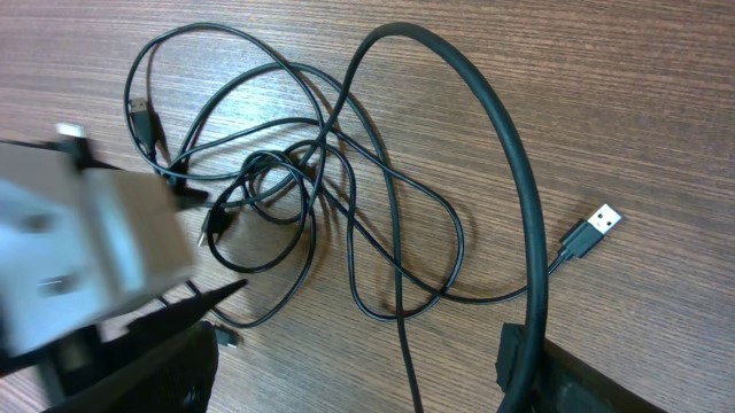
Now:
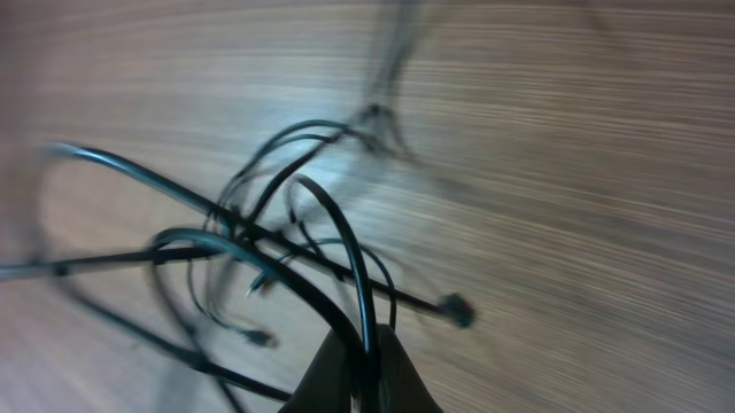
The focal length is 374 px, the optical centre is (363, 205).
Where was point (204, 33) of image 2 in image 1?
out of view
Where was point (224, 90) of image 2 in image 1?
[159, 30]
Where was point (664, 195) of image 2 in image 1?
[653, 152]
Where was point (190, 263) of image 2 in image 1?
hidden
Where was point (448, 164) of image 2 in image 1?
[430, 120]
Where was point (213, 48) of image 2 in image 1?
out of view
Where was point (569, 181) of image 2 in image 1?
[559, 138]
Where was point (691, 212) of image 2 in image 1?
[678, 169]
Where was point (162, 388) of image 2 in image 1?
hidden
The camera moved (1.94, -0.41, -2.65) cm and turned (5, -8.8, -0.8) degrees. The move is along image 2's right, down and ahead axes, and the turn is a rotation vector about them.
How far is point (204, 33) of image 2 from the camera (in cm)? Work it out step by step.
In image 1: out of view, so can't triangulate
Depth by eye ≈ 37.3 cm
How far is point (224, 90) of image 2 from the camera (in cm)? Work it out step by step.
In image 1: (159, 30)
Lens distortion: small
With the camera's turn undone = (159, 30) rotated by (-5, 8.8, 0.8) degrees = (236, 76)
Shift in y = 76 − 90 = -14 px
Pixels from centre = 76 − 205 = -129 px
Depth = (focal length × move down − pixels from centre × move ahead) / shift = (374 × (-0.41) − (-129) × (-2.65)) / (-14) = (-153.34 − 341.85) / (-14) = -495.19 / (-14) = 35.4 cm
